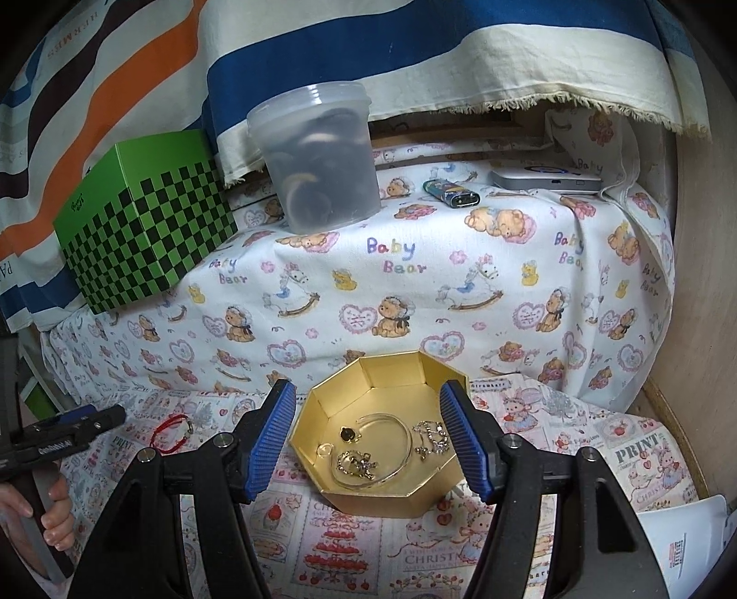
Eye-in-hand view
Input: The point at 285,457 and the point at 562,470: which is further from the camera?
Output: the point at 285,457
Input: The point at 478,519 and the point at 276,122: which is further from the camera?
Output: the point at 276,122
Input: The point at 496,334 and the point at 507,199: which is further from the camera?
Output: the point at 496,334
Input: The point at 352,124 is less than 10 cm from camera, true? (Y/N)
Output: N
Input: How far is the point at 276,122 to the point at 352,124 in cm?
Output: ~5.2 cm
Input: I need the actual distance from the point at 507,199 to the point at 496,334, not the on-screen one. [cm]
Output: ~10.3 cm
